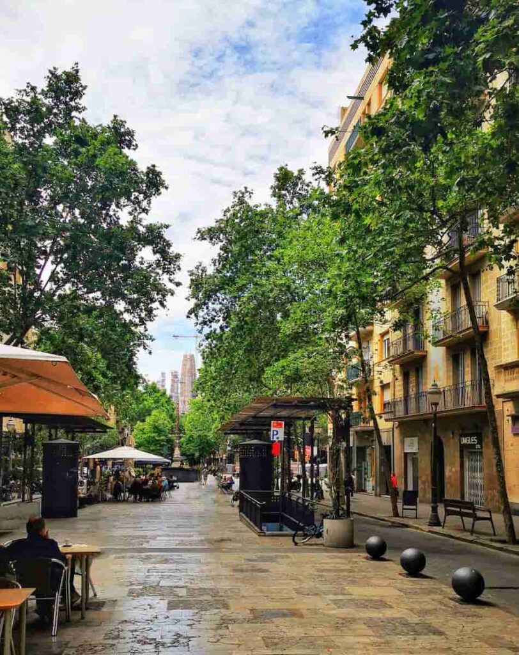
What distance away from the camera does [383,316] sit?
24.0 metres

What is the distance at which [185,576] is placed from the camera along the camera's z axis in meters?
11.9

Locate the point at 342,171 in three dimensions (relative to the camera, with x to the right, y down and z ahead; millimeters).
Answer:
(1706, -3197, 15227)

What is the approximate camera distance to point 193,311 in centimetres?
3716

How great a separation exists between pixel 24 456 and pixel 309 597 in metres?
19.4

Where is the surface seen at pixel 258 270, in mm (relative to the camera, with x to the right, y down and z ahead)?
(-44, -2603, 33875)

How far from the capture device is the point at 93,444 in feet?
234

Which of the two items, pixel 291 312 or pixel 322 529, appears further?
pixel 291 312

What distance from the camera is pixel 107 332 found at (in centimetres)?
2455

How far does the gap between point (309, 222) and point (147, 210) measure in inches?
357

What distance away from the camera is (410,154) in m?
12.0

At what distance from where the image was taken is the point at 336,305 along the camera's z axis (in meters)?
20.2

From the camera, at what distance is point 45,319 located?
80.2ft

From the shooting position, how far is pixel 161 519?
24219 mm

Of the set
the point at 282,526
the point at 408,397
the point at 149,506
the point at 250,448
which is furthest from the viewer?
the point at 408,397

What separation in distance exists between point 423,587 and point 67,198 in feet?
54.7

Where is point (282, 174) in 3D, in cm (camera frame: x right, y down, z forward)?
(118, -777, 3778)

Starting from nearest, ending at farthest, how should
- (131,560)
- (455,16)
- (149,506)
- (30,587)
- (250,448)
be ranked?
(30,587), (455,16), (131,560), (250,448), (149,506)

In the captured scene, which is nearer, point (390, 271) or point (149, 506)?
point (390, 271)

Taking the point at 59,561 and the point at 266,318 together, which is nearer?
the point at 59,561

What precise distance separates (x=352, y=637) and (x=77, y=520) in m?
16.9

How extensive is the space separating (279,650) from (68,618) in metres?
2.71

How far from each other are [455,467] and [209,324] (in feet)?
44.5
